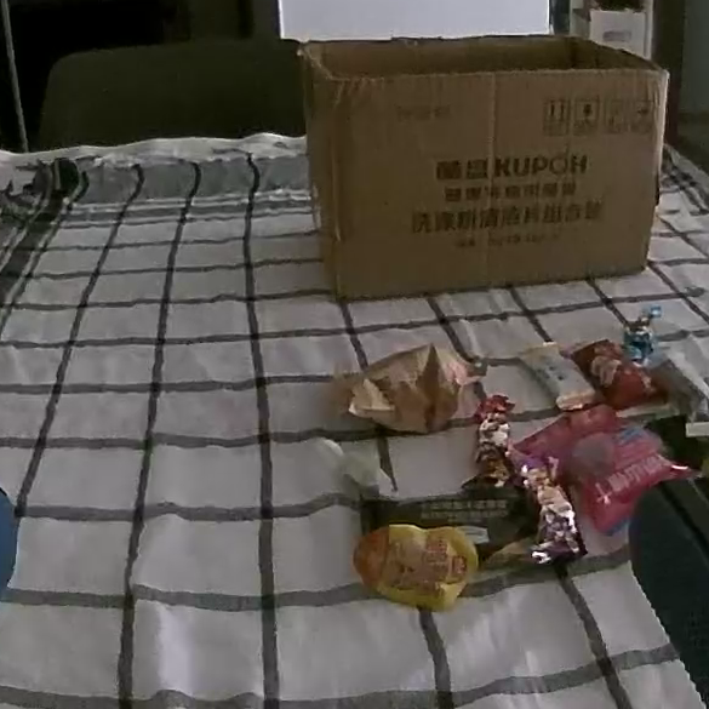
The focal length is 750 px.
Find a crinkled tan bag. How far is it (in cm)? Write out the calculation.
Pixel: (410, 387)
Edges: (400, 351), (424, 432)
Apparent size = √((424 - 400)² + (432 - 351)²) = 84 px
True size ≈ 4.3 cm
Distance from the camera = focal length · true size / apparent size = 750 · 4.3 / 84 = 38.4 cm
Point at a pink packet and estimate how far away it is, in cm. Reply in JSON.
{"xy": [610, 466], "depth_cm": 29.5}
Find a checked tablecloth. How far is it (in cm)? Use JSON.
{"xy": [209, 673], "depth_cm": 24.0}
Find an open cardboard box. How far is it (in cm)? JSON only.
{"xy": [481, 170], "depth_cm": 45.5}
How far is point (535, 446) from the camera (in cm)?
32.9
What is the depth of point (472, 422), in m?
0.370
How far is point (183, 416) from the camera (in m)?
0.384
